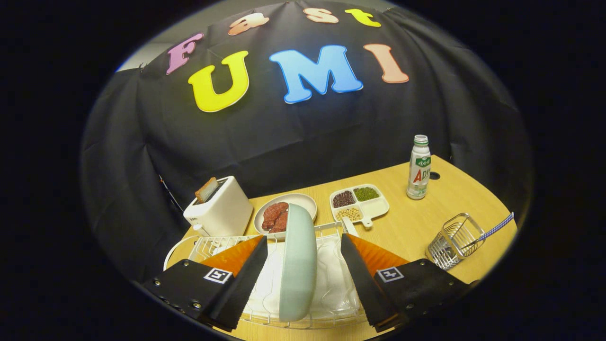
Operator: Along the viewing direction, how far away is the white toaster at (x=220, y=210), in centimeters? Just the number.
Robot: 34.0
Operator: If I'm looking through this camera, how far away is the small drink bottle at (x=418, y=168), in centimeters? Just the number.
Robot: 31.7
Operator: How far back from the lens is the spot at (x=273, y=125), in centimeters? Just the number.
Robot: 59.7
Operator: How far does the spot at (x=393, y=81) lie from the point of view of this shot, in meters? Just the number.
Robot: 0.541
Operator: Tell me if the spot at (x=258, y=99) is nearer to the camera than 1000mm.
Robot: Yep.
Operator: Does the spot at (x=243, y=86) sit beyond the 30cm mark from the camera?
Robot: Yep.
